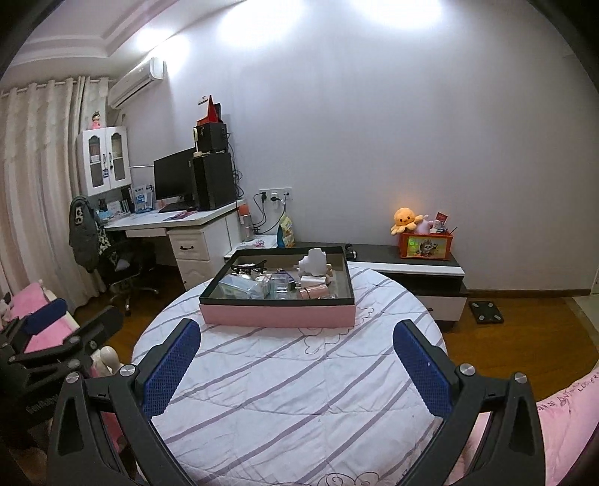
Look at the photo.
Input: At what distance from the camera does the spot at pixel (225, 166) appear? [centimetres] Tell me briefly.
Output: Its depth is about 146 cm.
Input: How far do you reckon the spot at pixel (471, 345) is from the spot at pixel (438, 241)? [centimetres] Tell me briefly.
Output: Straight line: 68 cm.
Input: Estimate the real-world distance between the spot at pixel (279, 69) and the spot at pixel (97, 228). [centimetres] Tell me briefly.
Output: Roughly 185 cm.
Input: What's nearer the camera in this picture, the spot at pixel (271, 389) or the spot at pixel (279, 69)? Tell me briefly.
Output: I'd say the spot at pixel (271, 389).
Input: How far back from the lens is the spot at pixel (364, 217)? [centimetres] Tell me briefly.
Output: Depth: 148 cm.
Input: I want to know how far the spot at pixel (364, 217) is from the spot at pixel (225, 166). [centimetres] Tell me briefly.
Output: Around 101 cm.
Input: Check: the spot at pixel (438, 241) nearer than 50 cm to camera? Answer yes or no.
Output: No.
